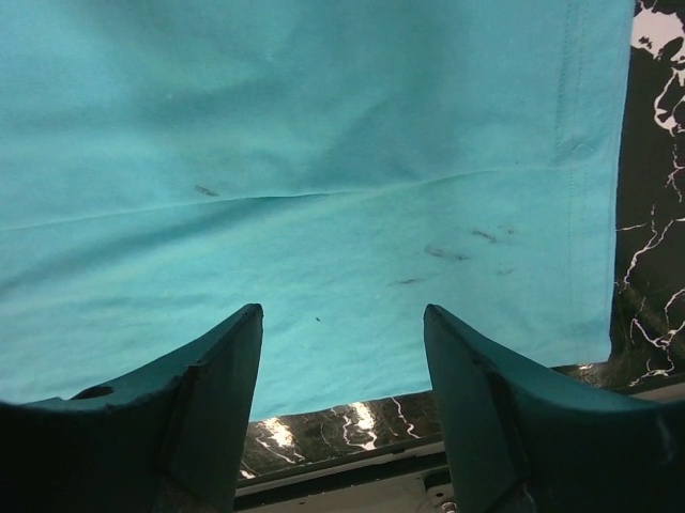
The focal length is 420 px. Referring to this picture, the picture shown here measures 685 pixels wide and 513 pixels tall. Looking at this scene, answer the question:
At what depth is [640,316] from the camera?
0.839 ft

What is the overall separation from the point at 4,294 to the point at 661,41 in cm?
34.2

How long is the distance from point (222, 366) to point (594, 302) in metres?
0.23

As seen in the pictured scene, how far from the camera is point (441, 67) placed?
17.0cm

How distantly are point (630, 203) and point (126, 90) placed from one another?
24.1cm

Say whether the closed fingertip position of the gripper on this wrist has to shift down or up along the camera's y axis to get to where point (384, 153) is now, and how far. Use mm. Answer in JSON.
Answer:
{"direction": "up", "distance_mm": 68}

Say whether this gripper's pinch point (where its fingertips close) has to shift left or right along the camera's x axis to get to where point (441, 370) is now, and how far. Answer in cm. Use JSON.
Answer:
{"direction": "right", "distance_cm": 3.0}

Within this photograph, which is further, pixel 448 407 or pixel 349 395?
pixel 349 395

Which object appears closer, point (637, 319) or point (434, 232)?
point (434, 232)

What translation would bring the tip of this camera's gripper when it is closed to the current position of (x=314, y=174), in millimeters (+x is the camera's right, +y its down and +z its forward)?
(-13, -59, 45)

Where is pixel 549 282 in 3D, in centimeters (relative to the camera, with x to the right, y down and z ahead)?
(11.5, 1.2, 23.7)

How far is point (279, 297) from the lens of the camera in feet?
0.78

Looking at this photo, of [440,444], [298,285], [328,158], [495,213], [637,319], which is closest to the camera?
[328,158]

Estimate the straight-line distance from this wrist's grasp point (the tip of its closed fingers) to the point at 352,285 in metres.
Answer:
0.08

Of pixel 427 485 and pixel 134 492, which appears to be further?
pixel 427 485

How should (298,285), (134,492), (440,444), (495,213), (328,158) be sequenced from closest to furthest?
(134,492), (328,158), (495,213), (298,285), (440,444)

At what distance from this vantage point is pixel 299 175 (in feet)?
0.64

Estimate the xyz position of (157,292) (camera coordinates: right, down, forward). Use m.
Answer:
(-0.105, 0.017, 0.232)

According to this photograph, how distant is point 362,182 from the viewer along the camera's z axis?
19.8 centimetres

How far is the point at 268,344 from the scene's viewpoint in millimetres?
257

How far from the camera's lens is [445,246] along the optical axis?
0.722 feet

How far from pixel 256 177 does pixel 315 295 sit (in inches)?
2.98

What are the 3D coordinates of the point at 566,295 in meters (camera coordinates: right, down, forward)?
(0.128, 0.020, 0.242)

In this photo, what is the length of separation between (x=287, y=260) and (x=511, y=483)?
165mm

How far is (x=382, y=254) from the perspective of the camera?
0.22m

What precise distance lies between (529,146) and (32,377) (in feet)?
1.06

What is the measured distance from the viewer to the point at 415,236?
0.709 feet
